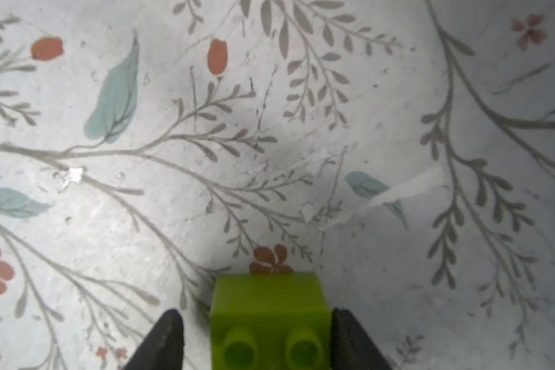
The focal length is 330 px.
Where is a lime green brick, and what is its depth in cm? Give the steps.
Pixel: (270, 314)
Opposite edges: (211, 356), (329, 353)
Apparent span = √((329 - 211)² + (356 - 353)²) = 118 px
Physical span ≈ 3.0 cm
Depth = focal length · physical span / apparent span = 330 · 3.0 / 118 = 8.4 cm
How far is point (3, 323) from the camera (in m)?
0.10
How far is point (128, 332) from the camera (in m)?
0.10
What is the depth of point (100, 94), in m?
0.10
